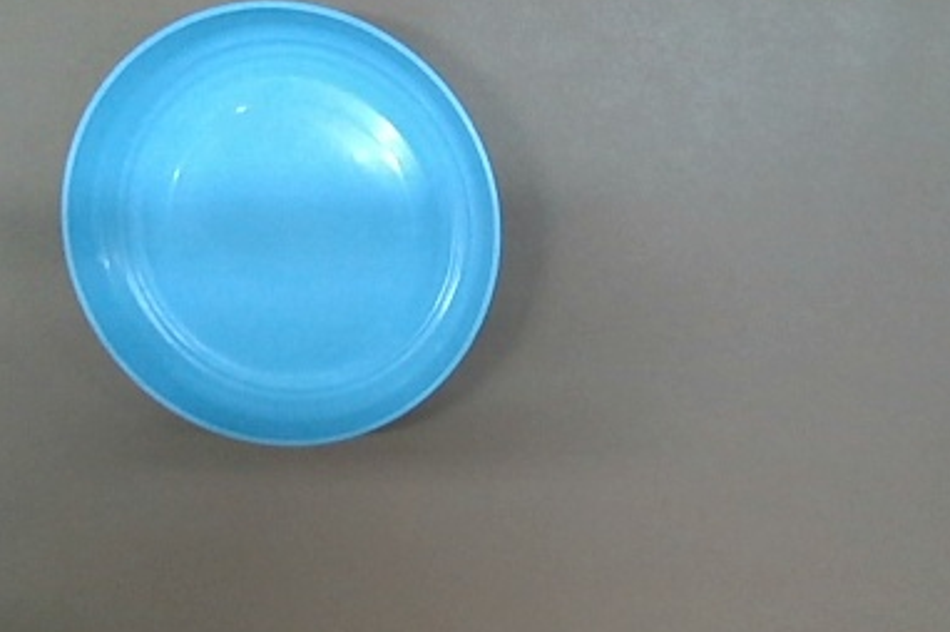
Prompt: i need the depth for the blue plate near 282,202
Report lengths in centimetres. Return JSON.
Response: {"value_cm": 44.5}

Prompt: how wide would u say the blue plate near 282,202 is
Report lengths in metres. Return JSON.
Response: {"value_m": 0.196}

